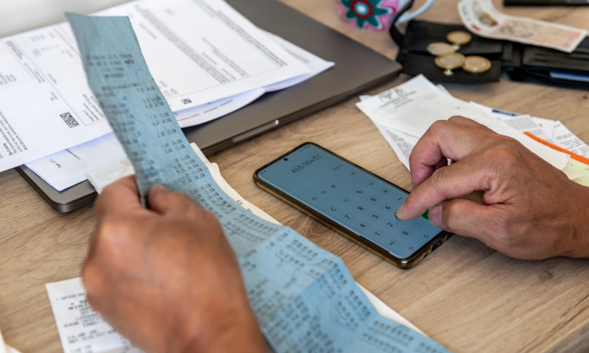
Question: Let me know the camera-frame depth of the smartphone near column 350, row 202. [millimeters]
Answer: Around 604 millimeters.

